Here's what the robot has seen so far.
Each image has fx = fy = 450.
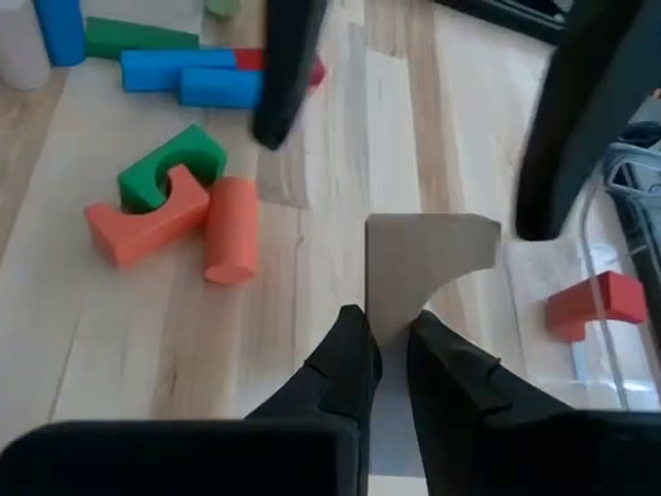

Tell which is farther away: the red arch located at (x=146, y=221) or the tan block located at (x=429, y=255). The red arch.
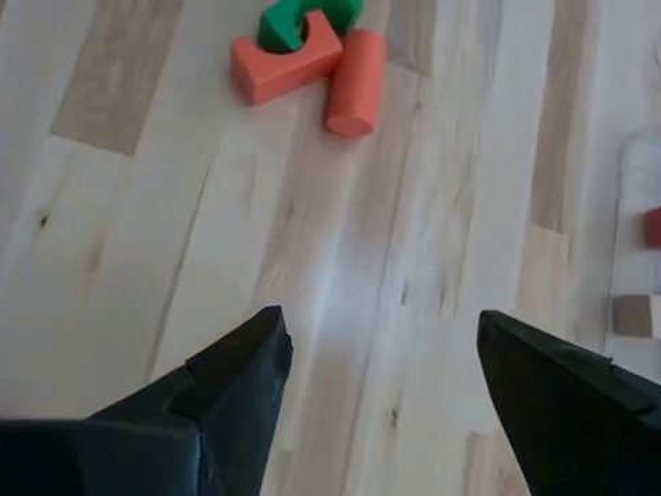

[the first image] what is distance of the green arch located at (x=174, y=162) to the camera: About 27 centimeters.
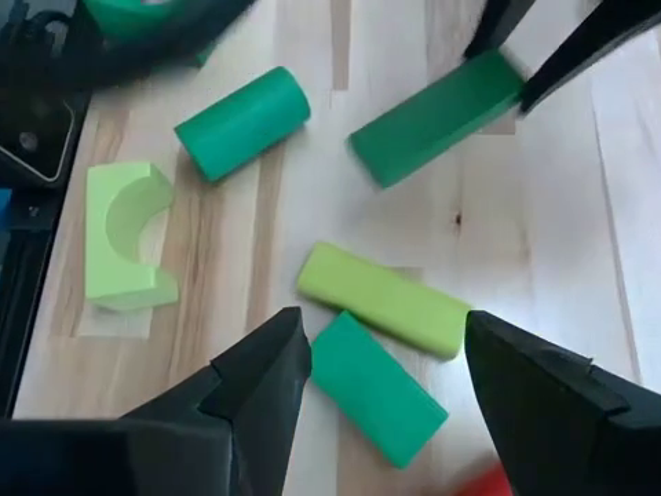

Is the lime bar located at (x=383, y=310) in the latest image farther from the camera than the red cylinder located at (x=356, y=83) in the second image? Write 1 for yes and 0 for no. 0
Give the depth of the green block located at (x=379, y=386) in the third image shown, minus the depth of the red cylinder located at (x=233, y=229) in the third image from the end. -8 centimeters.
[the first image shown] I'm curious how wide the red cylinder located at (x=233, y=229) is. About 3 centimeters.
